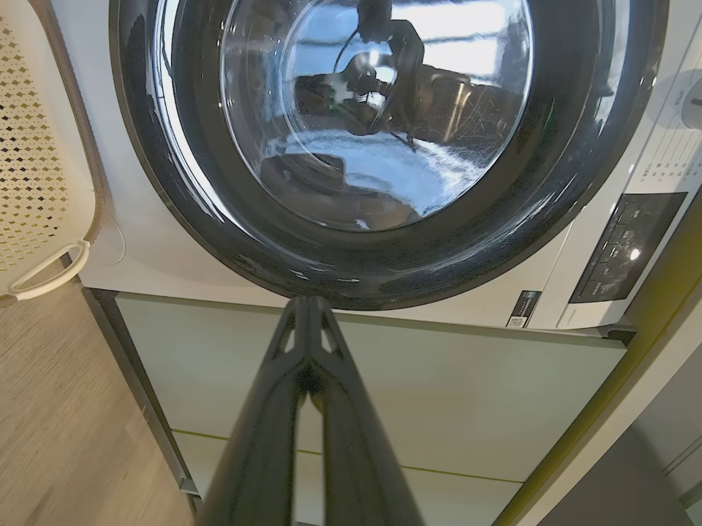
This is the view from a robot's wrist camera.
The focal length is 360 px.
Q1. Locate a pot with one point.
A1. pot not found

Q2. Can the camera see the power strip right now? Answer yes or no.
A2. no

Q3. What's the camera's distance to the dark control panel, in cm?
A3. approximately 43.3 centimeters

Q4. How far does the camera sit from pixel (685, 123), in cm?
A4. approximately 35.3 centimeters

